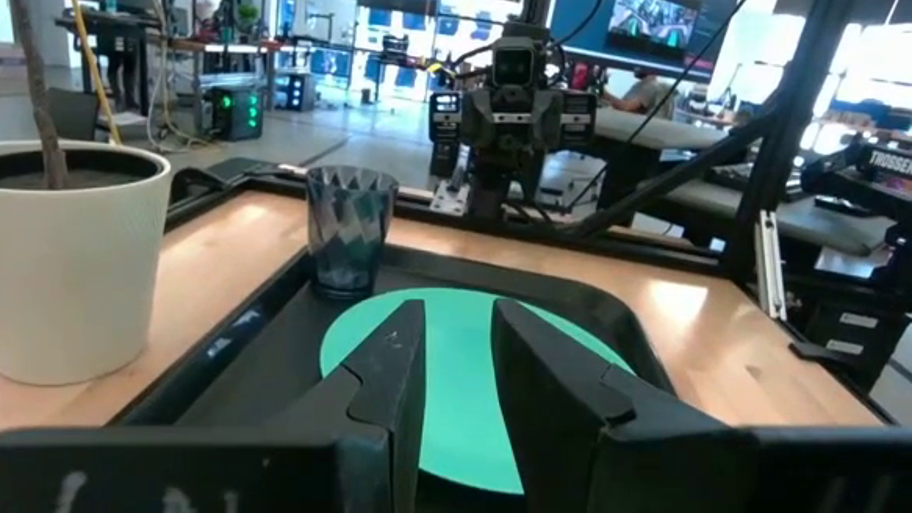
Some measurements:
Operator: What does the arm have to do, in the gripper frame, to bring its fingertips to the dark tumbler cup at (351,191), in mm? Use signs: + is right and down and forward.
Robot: -69, 61, 342
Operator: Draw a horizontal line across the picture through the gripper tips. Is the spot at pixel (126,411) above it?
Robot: no
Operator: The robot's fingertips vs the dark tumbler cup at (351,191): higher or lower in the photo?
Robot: lower
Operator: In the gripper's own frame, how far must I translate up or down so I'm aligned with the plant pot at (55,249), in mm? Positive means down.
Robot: 48
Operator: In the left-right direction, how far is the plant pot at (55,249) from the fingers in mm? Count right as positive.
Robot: -214
